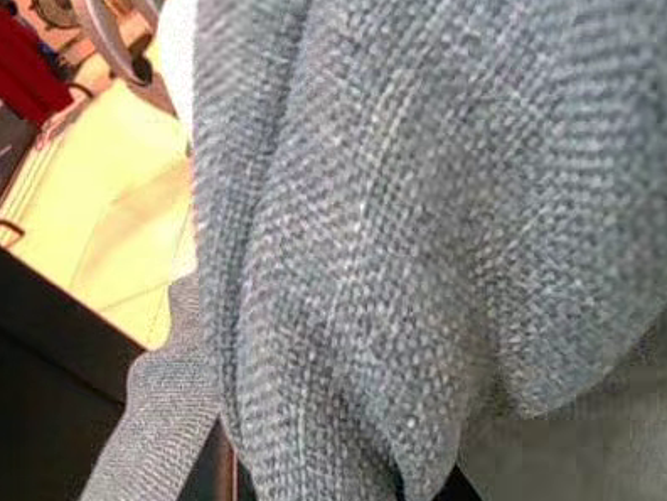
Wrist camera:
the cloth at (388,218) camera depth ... 2.3in
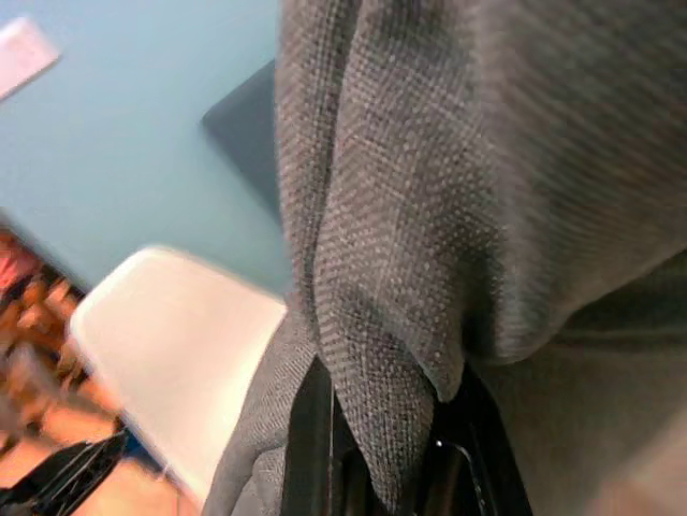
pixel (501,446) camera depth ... 2.6in
